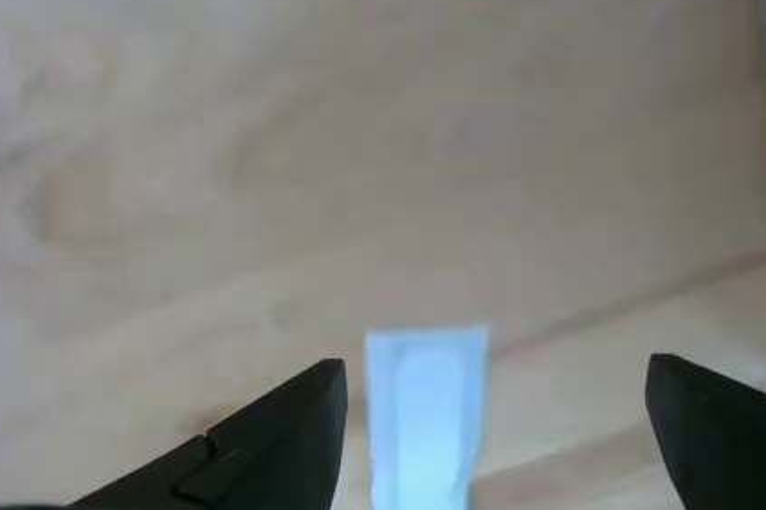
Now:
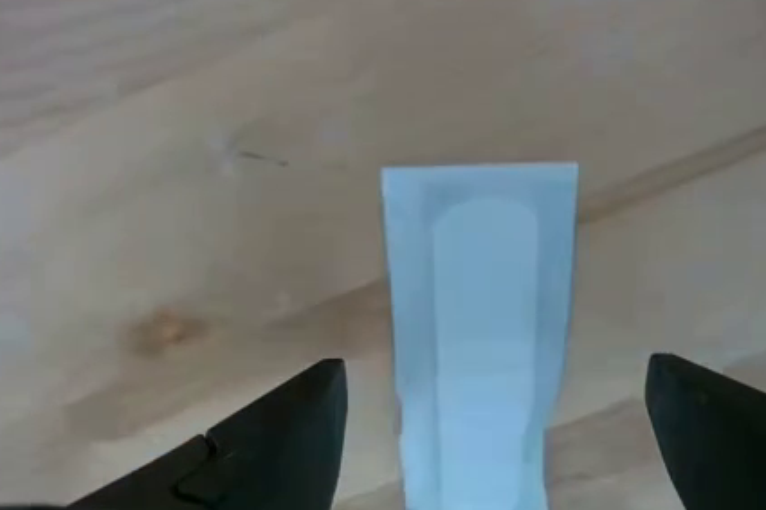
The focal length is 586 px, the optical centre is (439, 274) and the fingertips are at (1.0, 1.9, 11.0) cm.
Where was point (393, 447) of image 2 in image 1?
[367, 495]
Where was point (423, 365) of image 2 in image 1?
[389, 444]
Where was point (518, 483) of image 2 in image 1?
out of view
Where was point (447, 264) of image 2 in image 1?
[405, 386]
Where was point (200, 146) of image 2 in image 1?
[250, 317]
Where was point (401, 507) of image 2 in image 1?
out of view
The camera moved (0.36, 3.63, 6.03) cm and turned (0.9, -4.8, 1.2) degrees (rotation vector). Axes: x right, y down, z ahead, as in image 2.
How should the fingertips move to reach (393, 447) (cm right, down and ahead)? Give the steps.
Same point in image 1: (367, 495)
Lens distortion: small
Without the rotation = (367, 495) rotated by (-0.9, 4.8, -1.2) degrees = (421, 505)
Parallax in y = 505 - 447 = 58 px
Pixels from centre = 505 - 274 = 231 px
Depth = (focal length × move down - pixels from centre × move ahead) / parallax = (586 × 3.63 - 231 × 6.03) / 58 = (2127.18 - 1392.93) / 58 = 734.25 / 58 = 12.7 cm
Right of the camera = (x - centre x) × depth / focal length = (393 - 439) × 12.7 / 586 = -1.0 cm
Down from the camera = (y - centre y) × depth / focal length = (447 - 274) × 12.7 / 586 = 3.7 cm
From the fingertips = (right, down, depth) - fingertips = (-1.0, 3.7, 12.7) - (1.0, 1.9, 11.0) = (-2.0, 1.8, 1.7) cm
Would closing now pinch that exact spot? no
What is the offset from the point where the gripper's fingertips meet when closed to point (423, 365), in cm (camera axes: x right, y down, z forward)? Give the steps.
Same point in image 1: (389, 444)
Lens distortion: small
Without the rotation = (389, 444) rotated by (-0.9, 4.8, -1.2) degrees = (442, 454)
Parallax in y = 454 - 365 = 89 px
Pixels from centre = 454 - 274 = 180 px
Depth = (focal length × move down - pixels from centre × move ahead) / parallax = (586 × 3.63 - 180 × 6.03) / 89 = (2127.18 - 1085.4) / 89 = 1041.78 / 89 = 11.7 cm
Right of the camera = (x - centre x) × depth / focal length = (423 - 439) × 11.7 / 586 = -0.3 cm
Down from the camera = (y - centre y) × depth / focal length = (365 - 274) × 11.7 / 586 = 1.8 cm
From the fingertips = (right, down, depth) - fingertips = (-0.3, 1.8, 11.7) - (1.0, 1.9, 11.0) = (-1.3, -0.1, 0.7) cm
Would closing now pinch that exact spot? maybe
